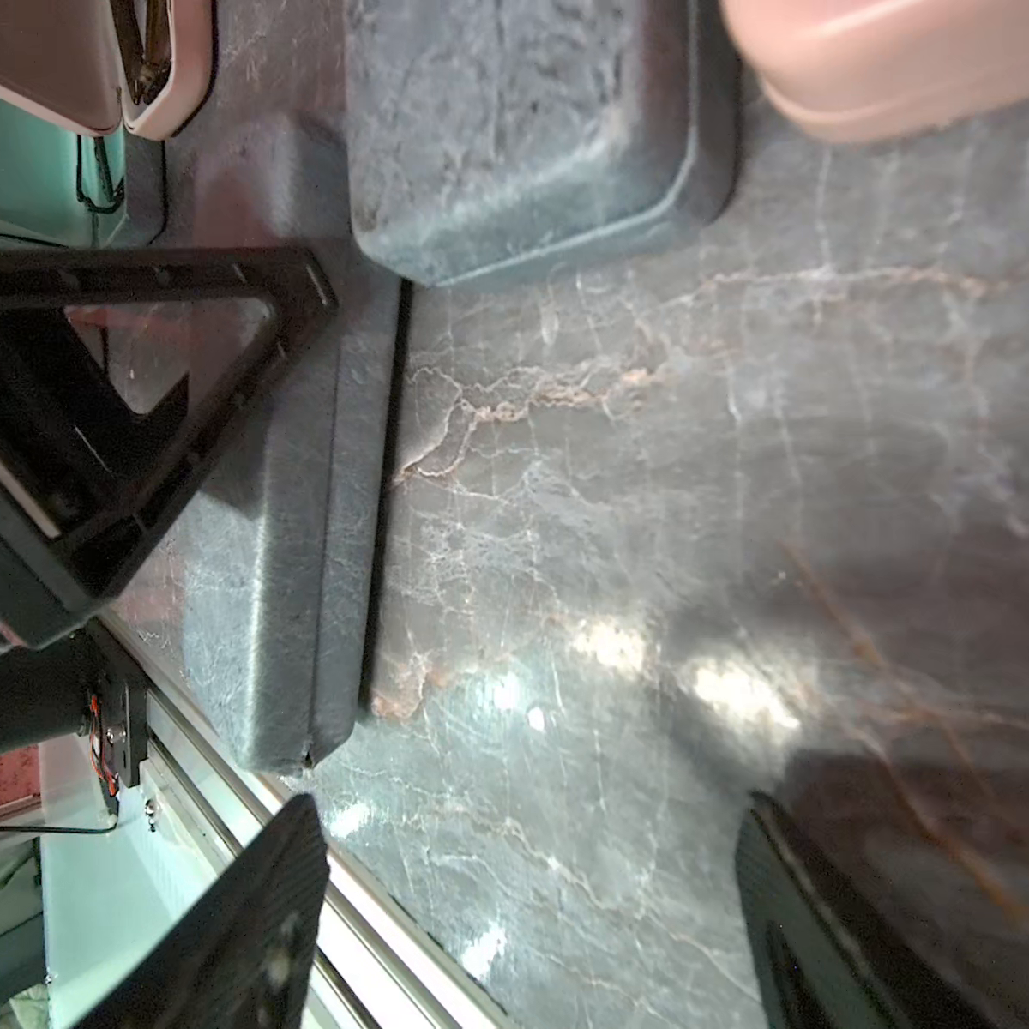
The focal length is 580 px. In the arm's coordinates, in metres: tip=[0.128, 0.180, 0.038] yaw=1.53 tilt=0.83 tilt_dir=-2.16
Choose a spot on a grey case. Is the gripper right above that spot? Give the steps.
Grey case: pixel (538, 119)
Where the gripper would land: (633, 765)
Error right in the image ≈ 0.004 m
Error up in the image ≈ 0.103 m
Image right, in the arm's axes = (cos(yaw), sin(yaw)) = (cos(1.53), sin(1.53)) = (0.041, 0.999)
Image up, in the arm's axes = (-sin(yaw), cos(yaw)) = (-0.999, 0.041)
Move = error right * image right + error up * image up = 0.004 * (0.041, 0.999) + 0.103 * (-0.999, 0.041) = (-0.103, 0.008) m
Goal = tip + move = (0.128, 0.180) + (-0.103, 0.008) = (0.025, 0.188) m
Distance to move = sqrt((-0.103)^2 + 0.008^2) = 0.103 m
Lined up (within 0.02 m)? 0.103 >= 0.02, so no
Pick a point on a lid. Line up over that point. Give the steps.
Lid: pixel (35, 51)
Where the gripper would land: (633, 765)
Error right in the image ≈ -0.255 m
Error up in the image ≈ 0.213 m
Image right, in the arm's axes = (cos(yaw), sin(yaw)) = (cos(1.53), sin(1.53)) = (0.041, 0.999)
Image up, in the arm's axes = (-sin(yaw), cos(yaw)) = (-0.999, 0.041)
Move = error right * image right + error up * image up = -0.255 * (0.041, 0.999) + 0.213 * (-0.999, 0.041) = (-0.223, -0.246) m
Goal = tip + move = (0.128, 0.180) + (-0.223, -0.246) = (-0.095, -0.066) m
Distance to move = sqrt((-0.223)^2 + (-0.246)^2) = 0.332 m
Lined up before moving (within 0.02 m)? 0.332 >= 0.02, so no
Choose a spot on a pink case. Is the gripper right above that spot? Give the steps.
Pink case: pixel (870, 69)
Where the gripper would land: (633, 765)
Error right in the image ≈ 0.044 m
Error up in the image ≈ 0.098 m
Image right, in the arm's axes = (cos(yaw), sin(yaw)) = (cos(1.53), sin(1.53)) = (0.041, 0.999)
Image up, in the arm's axes = (-sin(yaw), cos(yaw)) = (-0.999, 0.041)
Move = error right * image right + error up * image up = 0.044 * (0.041, 0.999) + 0.098 * (-0.999, 0.041) = (-0.096, 0.048) m
Goal = tip + move = (0.128, 0.180) + (-0.096, 0.048) = (0.032, 0.228) m
Distance to move = sqrt((-0.096)^2 + 0.048^2) = 0.107 m
Lined up (within 0.02 m)? 0.107 >= 0.02, so no
